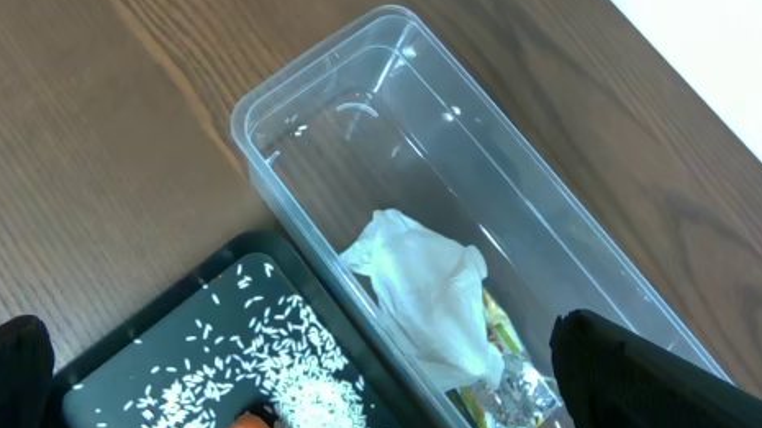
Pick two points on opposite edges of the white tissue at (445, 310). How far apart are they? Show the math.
Real size ≈ 13.1 cm
Edge pixels: (383, 210), (493, 387)
Apparent size = √((493 - 383)² + (387 - 210)²) = 208 px
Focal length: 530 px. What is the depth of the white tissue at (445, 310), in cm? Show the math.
Depth = focal length · real size / apparent size = 530 · 13.1 / 208 = 33.4 cm
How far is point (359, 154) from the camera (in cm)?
39.7
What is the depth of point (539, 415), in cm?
33.6
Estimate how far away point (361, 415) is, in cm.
34.4
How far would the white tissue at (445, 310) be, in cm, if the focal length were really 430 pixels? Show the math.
Depth = focal length · real size / apparent size = 430 · 13.1 / 208 = 27.1 cm
